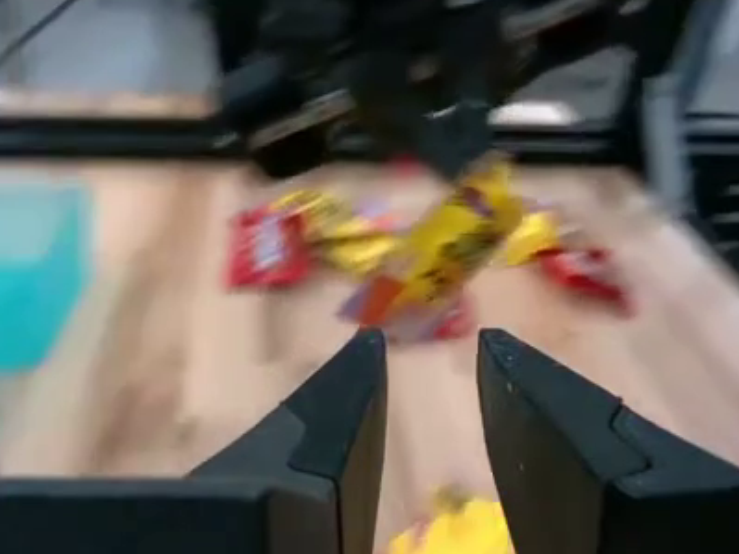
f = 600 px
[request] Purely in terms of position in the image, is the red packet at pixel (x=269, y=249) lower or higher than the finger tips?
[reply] higher
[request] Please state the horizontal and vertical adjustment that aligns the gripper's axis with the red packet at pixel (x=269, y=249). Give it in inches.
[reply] left by 3.8 inches; down by 4.1 inches
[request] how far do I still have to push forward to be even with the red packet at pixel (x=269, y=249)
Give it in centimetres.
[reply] 34.3 centimetres
